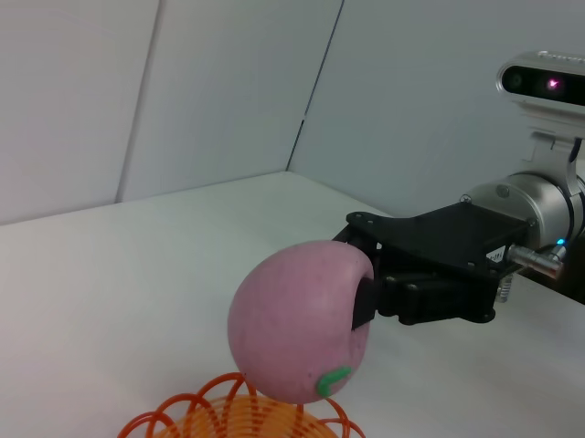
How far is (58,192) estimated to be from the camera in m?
0.49

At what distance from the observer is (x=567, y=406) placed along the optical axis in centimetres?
47.8

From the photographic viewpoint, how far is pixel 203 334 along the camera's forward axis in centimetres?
41.0

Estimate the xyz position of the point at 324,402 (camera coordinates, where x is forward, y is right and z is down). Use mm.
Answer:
(379, 26, 123)

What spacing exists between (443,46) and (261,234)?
0.37 metres

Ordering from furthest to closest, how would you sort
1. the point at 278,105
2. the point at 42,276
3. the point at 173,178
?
the point at 278,105 → the point at 173,178 → the point at 42,276

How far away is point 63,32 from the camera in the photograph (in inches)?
16.56

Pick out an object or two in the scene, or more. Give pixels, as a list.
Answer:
- peach (294, 331)

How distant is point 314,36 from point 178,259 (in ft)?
1.31

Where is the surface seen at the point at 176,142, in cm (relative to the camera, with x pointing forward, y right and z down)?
(60.2, -11.8, -8.5)

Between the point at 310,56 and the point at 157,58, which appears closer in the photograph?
the point at 157,58

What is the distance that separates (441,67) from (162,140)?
0.40 meters

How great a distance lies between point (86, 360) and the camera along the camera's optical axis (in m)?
0.35

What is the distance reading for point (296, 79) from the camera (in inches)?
30.02

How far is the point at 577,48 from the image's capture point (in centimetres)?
68.6

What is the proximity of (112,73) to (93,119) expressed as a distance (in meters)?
0.04

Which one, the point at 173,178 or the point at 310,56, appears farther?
the point at 310,56

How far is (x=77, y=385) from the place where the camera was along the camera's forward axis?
32.8cm
